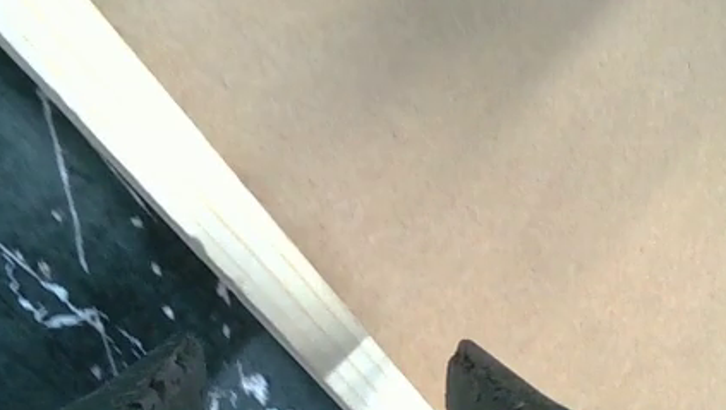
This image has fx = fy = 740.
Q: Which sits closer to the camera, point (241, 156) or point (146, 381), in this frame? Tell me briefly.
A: Looks like point (146, 381).
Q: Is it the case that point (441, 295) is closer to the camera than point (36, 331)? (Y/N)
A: N
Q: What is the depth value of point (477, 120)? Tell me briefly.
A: Looks like 179 mm.
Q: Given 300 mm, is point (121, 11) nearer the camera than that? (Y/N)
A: Y
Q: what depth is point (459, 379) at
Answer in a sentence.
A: Point (459, 379) sits about 133 mm away.
